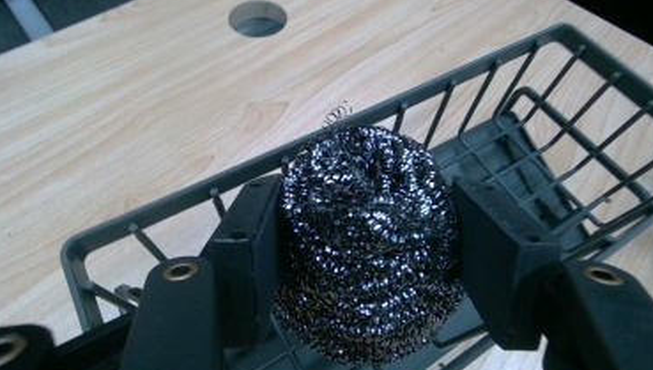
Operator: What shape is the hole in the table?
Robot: Round
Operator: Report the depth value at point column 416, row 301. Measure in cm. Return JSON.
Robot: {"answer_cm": 8.7}
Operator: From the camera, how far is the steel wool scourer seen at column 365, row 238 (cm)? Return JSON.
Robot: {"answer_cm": 8.7}
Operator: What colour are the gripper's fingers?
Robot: The gripper's fingers are black.
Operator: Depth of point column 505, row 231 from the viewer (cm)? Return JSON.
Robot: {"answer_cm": 7.5}
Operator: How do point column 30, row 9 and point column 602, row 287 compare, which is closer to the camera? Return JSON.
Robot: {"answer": "point column 602, row 287"}
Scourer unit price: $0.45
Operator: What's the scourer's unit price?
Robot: The scourer's unit price is $0.45.
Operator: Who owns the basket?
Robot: Can't tell from the photo
